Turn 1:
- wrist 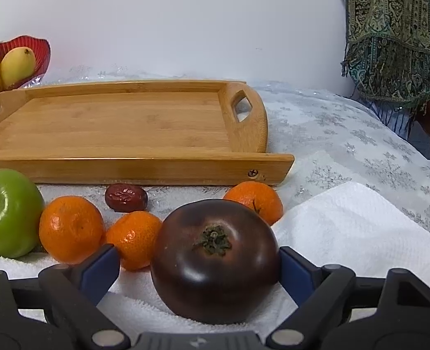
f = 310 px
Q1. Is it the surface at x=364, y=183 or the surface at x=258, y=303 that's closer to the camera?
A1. surface at x=258, y=303

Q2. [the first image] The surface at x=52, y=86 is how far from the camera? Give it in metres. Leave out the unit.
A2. 0.422

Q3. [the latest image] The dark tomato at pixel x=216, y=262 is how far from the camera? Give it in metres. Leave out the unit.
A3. 0.129

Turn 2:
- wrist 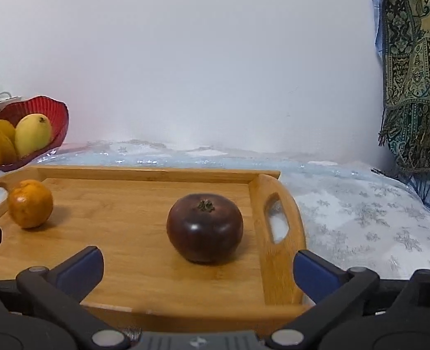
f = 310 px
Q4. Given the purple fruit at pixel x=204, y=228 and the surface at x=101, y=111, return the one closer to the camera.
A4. purple fruit at pixel x=204, y=228

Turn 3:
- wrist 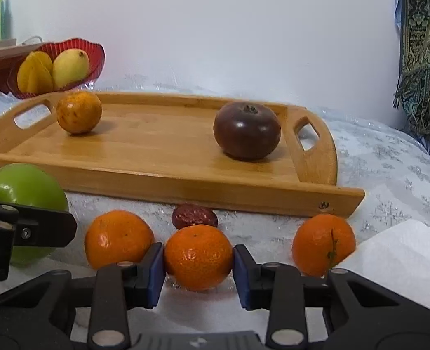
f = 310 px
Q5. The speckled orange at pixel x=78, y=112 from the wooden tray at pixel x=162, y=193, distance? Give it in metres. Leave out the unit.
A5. 0.154

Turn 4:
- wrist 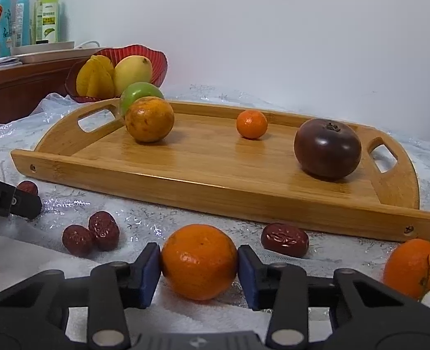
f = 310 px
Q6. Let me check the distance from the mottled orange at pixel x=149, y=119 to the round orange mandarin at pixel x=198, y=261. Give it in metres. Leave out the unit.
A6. 0.211

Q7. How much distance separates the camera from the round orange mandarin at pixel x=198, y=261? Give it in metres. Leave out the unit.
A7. 0.127

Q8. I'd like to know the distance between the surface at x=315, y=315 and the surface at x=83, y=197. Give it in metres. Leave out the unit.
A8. 0.195

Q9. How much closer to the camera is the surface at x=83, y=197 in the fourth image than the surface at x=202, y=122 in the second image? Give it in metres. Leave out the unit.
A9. 0.469

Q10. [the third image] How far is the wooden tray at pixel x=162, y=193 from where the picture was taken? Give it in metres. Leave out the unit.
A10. 0.225

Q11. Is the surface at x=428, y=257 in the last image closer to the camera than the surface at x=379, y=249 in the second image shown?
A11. Yes.

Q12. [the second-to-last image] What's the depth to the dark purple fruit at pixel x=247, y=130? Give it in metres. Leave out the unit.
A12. 0.272

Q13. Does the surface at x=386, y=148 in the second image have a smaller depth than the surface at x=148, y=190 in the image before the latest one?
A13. No.

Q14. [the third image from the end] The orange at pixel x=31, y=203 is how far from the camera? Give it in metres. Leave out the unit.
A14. 0.265

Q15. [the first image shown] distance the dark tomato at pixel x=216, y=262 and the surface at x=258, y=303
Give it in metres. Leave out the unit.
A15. 0.029

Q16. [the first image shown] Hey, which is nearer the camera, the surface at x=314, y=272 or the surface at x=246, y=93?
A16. surface at x=314, y=272

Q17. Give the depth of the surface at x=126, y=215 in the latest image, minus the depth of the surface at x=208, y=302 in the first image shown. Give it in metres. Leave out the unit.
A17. 0.094

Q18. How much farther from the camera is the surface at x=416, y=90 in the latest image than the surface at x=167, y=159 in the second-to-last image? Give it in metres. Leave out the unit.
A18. 0.325

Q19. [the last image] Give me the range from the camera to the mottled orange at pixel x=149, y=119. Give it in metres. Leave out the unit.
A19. 0.306

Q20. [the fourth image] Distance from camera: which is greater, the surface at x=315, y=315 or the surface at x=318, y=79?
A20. surface at x=318, y=79

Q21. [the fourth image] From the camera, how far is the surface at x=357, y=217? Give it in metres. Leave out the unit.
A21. 0.194

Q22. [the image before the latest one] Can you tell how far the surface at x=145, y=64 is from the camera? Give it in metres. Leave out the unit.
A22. 0.742

